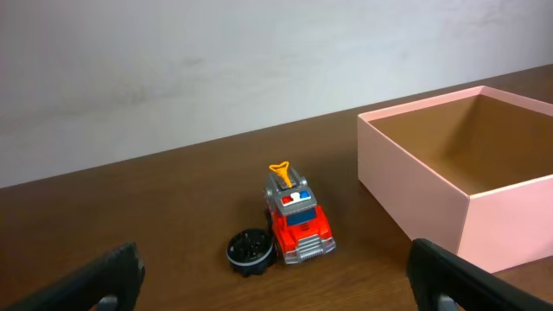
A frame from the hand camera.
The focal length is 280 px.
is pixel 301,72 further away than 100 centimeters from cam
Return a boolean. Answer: False
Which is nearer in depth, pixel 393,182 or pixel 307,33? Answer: Pixel 393,182.
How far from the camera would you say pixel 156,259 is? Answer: 34 centimeters.
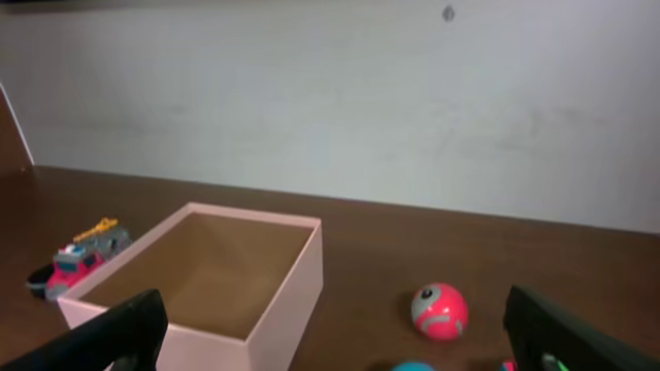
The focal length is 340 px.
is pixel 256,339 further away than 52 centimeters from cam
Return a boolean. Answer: False
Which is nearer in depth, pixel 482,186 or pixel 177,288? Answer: Pixel 177,288.
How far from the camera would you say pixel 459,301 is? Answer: 35 centimeters.
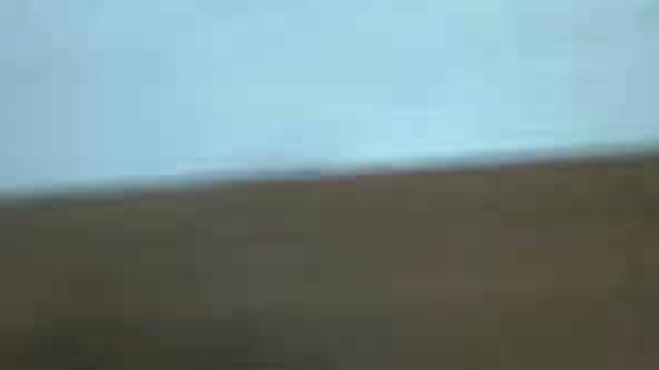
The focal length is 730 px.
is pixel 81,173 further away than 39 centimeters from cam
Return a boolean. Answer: True
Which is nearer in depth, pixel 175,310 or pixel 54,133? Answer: Pixel 175,310.
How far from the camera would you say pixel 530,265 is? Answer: 54 centimeters.
